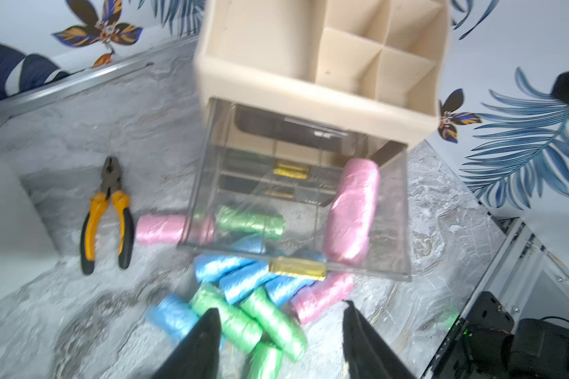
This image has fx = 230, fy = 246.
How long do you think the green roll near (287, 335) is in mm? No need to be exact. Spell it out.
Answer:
one hundred four millimetres
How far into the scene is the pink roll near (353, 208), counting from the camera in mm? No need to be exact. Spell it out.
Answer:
two hundred seventeen millimetres
